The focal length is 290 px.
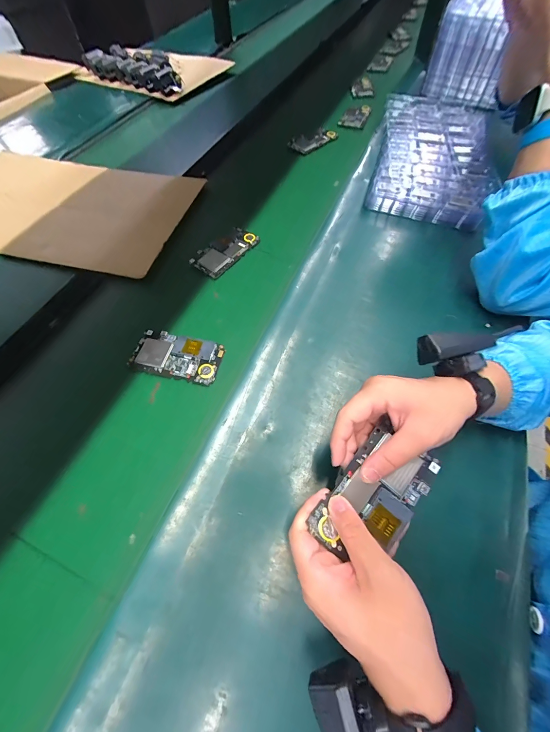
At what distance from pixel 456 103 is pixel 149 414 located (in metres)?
0.997

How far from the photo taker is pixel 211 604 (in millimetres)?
273

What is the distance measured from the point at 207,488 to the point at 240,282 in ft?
1.051

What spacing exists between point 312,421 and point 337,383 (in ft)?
0.212

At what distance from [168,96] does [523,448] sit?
1.161 m

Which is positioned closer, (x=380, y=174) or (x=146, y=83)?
(x=380, y=174)

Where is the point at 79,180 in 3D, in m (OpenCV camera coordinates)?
(-0.434, -0.411, 0.638)

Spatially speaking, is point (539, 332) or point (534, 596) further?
point (539, 332)

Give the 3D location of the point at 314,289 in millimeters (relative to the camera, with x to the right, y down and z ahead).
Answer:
(64, -122, 461)

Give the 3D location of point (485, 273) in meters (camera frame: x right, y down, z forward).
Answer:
(0.299, -0.131, 0.411)

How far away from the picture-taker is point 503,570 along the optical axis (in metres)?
0.288

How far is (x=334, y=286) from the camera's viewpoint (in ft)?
1.544

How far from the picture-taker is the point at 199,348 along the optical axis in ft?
1.341

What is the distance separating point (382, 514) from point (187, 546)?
0.194 meters

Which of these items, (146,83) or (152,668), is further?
(146,83)

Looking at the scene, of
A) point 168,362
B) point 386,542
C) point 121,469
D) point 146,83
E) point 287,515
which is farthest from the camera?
point 146,83

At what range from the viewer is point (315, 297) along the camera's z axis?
0.455 m

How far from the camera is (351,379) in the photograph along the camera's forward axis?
0.388 m

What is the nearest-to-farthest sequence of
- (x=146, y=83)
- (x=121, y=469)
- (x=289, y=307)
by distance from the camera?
(x=121, y=469)
(x=289, y=307)
(x=146, y=83)

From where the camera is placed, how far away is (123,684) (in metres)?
0.245

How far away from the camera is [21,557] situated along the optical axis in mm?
301

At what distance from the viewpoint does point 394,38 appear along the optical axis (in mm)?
1033

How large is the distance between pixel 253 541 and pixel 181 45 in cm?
178.0
